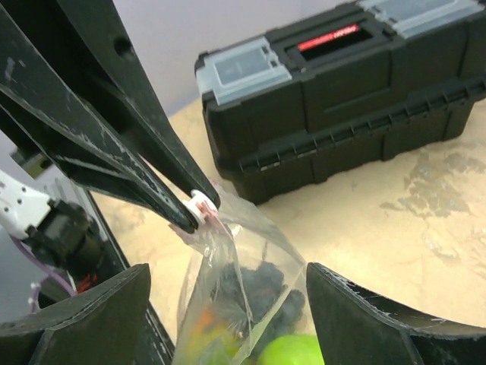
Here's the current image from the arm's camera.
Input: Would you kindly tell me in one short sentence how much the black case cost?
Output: I'm sorry, but I can't tell its price from a photo.
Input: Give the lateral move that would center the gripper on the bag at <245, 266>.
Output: Taken left-right from the claw, the bag at <245, 266> is located 0.009 m right.
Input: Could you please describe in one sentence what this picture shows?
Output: Black gripper fingers are pinching the top of a clear plastic bag with colourful contents above a light tan surface, with a black case with grey panels behind it.
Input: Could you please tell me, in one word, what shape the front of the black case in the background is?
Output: Rectangular
